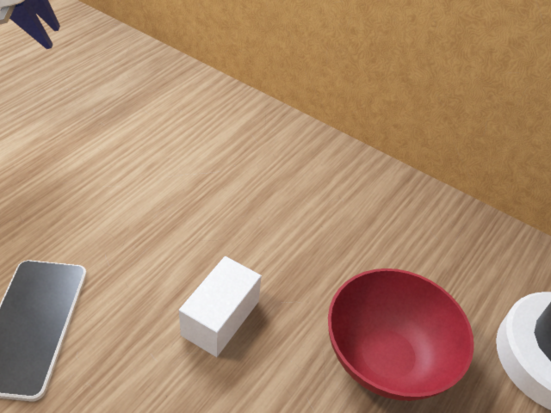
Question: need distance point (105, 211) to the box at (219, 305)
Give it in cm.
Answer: Approx. 21 centimeters.

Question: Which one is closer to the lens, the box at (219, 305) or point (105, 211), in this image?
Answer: The box at (219, 305).

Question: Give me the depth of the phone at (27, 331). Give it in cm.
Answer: Approx. 55 centimeters.

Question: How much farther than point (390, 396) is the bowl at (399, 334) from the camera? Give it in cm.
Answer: Approx. 9 centimeters.

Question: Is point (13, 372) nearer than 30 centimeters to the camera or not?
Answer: No.

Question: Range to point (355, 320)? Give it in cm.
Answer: Approx. 58 centimeters.

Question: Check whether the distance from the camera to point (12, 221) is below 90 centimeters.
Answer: Yes.

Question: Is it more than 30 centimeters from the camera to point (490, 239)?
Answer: Yes.

